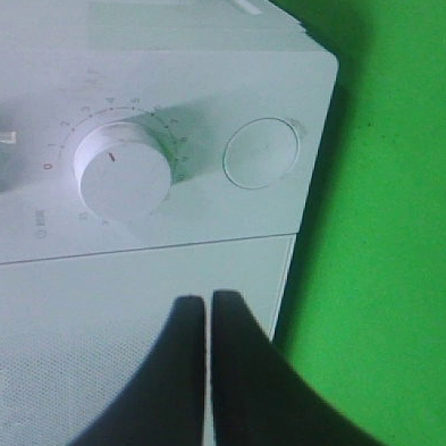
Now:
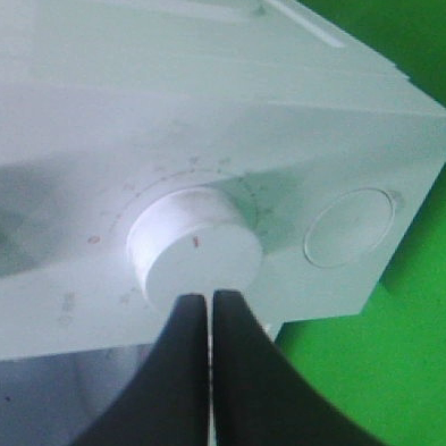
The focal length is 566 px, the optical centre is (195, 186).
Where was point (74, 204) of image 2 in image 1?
[26, 138]
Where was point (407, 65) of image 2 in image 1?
[323, 24]
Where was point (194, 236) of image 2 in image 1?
[109, 152]
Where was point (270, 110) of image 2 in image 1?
[163, 58]
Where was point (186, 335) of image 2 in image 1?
on the gripper
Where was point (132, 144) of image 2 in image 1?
[60, 90]
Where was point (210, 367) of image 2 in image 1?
on the gripper
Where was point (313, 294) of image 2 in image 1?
[247, 214]
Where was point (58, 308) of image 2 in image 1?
[33, 224]
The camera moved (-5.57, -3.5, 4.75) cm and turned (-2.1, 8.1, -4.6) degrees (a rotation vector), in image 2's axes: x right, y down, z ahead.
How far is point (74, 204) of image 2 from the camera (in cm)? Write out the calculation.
In image 1: (26, 138)
Lens distortion: small
Without the rotation = (26, 138) rotated by (2.1, -8.1, 4.6) degrees = (-61, 96)
Parallax in x = -61 − 74 = -135 px
Pixels from centre = -61 − 195 = -256 px
Depth = (focal length × move right − pixels from centre × move ahead) ÷ parallax = (566 × (-5.57) − (-256) × 4.75) ÷ (-135) = (-3152.62 − (-1216)) ÷ (-135) = -1936.62 ÷ (-135) = 14.3 cm
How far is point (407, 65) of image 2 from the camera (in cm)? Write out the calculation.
In image 1: (323, 24)
Lens distortion: small
Without the rotation = (323, 24) rotated by (2.1, -8.1, 4.6) degrees = (255, 13)
Parallax in x = 255 − 407 = -152 px
Pixels from centre = 255 − 195 = 60 px
Depth = (focal length × move right − pixels from centre × move ahead) ÷ parallax = (566 × (-5.57) − 60 × 4.75) ÷ (-152) = (-3152.62 − 285) ÷ (-152) = -3437.62 ÷ (-152) = 22.6 cm
